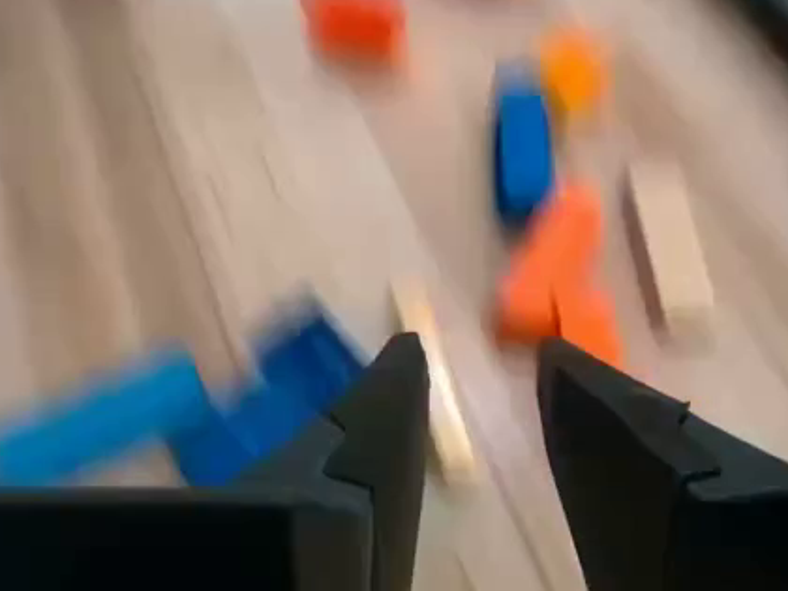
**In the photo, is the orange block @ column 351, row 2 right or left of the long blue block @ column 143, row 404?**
Right

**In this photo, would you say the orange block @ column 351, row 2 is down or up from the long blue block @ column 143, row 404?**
Up

